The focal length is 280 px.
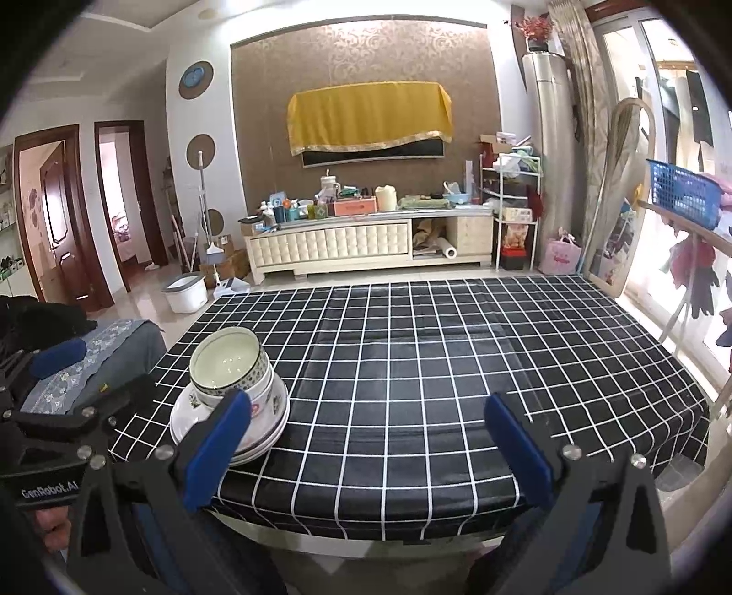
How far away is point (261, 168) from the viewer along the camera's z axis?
1.88 m

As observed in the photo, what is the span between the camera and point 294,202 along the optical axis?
5.823ft

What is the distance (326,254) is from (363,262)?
257 millimetres

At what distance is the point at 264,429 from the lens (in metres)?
0.33

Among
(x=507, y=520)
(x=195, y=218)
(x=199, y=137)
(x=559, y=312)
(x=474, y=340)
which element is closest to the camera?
(x=507, y=520)

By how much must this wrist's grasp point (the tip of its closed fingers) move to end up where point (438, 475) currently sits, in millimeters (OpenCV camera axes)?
(79, 153, 147)

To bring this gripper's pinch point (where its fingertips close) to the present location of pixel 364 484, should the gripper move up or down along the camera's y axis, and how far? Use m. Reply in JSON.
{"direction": "down", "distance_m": 0.162}

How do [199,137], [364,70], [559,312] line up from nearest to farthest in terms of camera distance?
[559,312]
[364,70]
[199,137]

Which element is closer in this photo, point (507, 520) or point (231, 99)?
point (507, 520)

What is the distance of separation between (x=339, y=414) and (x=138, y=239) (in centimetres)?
436.1

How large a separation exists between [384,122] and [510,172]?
93.7 cm

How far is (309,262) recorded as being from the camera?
1898 mm

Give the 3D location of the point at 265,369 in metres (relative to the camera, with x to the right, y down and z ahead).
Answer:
(-0.127, 0.071, 0.322)

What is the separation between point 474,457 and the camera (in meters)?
0.29

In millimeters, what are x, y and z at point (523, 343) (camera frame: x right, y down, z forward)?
(294, 60, 471)

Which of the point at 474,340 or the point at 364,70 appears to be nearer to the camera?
the point at 474,340

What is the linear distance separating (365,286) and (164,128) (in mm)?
3629

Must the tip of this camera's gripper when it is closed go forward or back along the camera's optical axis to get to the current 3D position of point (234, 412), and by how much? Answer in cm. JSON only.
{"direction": "back", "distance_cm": 3.5}

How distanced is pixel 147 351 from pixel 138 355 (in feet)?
0.14

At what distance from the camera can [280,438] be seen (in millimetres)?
340

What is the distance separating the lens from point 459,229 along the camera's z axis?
5.862ft

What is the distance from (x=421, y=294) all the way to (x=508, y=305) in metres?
0.21

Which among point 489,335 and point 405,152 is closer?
point 489,335

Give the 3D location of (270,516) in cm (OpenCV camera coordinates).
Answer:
(-11.7, 24.6, 25.5)

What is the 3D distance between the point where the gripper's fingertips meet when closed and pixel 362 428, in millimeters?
252

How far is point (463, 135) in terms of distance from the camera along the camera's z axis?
1725 millimetres

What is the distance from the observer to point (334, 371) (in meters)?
0.46
